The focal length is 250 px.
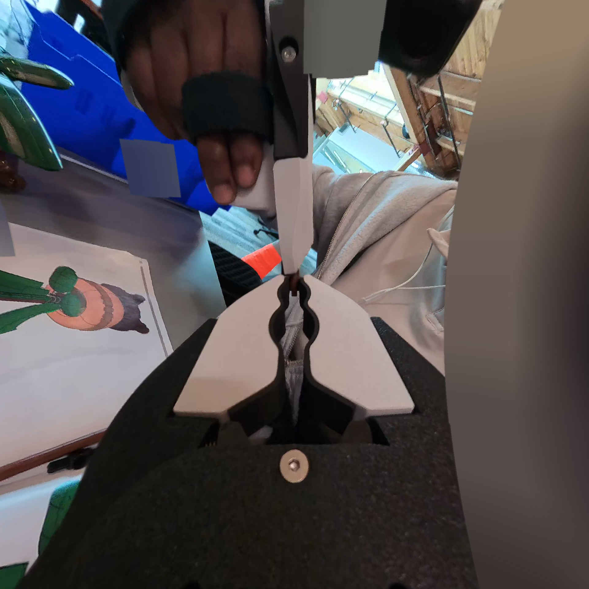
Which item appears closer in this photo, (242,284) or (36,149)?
(36,149)

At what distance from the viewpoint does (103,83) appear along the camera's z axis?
0.886ft

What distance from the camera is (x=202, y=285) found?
12.83 inches

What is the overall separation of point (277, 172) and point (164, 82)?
7.6 centimetres

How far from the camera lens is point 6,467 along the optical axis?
113mm

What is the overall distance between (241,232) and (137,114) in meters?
2.502

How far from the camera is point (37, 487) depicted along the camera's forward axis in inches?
4.59

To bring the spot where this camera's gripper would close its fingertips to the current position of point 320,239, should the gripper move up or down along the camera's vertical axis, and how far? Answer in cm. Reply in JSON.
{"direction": "up", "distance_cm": 7.9}

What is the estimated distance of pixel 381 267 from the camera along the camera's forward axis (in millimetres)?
287

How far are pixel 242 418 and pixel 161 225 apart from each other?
1.199ft

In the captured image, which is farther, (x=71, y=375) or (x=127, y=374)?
(x=127, y=374)

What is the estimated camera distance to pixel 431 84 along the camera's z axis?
12.998 feet

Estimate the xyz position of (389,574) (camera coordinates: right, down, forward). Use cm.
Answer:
(1.4, 4.2, 3.7)

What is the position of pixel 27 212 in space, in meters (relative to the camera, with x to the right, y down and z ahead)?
(-0.235, -0.072, 0.217)

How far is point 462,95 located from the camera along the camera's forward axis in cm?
357.8

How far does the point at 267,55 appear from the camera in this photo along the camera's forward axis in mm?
113

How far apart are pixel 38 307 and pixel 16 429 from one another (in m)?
0.083

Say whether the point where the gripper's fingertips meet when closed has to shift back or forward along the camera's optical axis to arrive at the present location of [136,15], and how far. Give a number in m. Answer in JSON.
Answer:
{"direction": "back", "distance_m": 0.030}

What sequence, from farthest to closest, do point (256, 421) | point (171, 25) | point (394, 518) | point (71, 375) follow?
point (71, 375), point (171, 25), point (256, 421), point (394, 518)

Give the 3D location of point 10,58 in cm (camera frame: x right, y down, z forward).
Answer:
(-20.7, -17.2, 18.0)

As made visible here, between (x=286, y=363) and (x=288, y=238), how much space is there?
20.0cm

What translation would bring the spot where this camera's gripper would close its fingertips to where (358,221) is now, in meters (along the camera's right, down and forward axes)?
(0.084, -0.086, 0.179)

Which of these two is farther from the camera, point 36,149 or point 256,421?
point 36,149

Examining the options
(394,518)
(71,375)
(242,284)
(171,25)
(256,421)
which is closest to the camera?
(394,518)

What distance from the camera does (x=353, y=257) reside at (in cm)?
31.9

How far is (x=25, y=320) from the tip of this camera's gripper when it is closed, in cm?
17.8

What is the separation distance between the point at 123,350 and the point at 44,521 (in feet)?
0.335
